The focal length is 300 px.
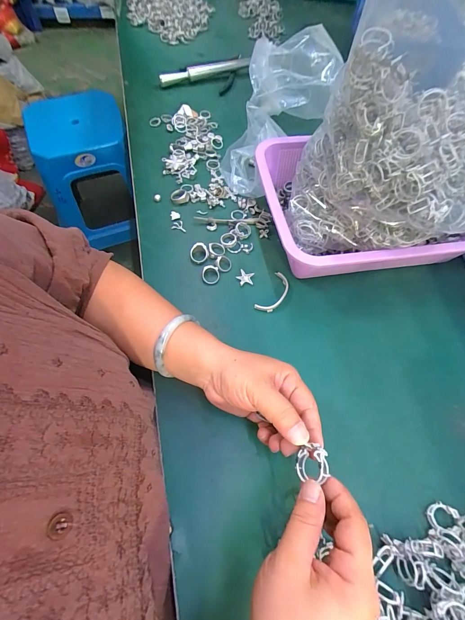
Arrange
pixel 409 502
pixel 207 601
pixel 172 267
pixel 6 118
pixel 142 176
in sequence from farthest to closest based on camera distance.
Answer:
pixel 6 118
pixel 142 176
pixel 172 267
pixel 409 502
pixel 207 601

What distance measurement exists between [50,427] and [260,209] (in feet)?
1.286

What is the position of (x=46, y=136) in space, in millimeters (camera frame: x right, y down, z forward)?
(-533, -498, 871)

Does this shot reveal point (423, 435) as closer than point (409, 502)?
No

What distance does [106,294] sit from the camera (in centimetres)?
31.6

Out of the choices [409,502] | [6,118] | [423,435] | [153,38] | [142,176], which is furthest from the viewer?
[6,118]

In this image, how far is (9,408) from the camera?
0.570 feet

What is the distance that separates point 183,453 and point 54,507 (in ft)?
0.477

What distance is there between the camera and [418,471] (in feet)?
1.043

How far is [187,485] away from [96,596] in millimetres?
128

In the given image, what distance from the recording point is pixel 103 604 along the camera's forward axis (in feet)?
0.567

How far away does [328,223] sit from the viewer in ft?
1.198

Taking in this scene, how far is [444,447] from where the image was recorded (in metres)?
0.333

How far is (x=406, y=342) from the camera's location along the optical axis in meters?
0.390

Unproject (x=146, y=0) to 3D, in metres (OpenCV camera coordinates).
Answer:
(-0.193, -0.691, 0.678)

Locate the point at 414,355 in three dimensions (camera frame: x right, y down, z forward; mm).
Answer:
(230, 58, 383)

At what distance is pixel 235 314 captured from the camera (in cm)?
38.5

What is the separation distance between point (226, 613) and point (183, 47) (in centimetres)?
91.6

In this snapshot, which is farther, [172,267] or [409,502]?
[172,267]

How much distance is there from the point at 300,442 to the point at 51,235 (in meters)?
0.280

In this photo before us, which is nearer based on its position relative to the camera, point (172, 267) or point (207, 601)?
point (207, 601)

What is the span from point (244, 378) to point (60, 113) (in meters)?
1.077

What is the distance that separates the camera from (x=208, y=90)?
1.946 feet
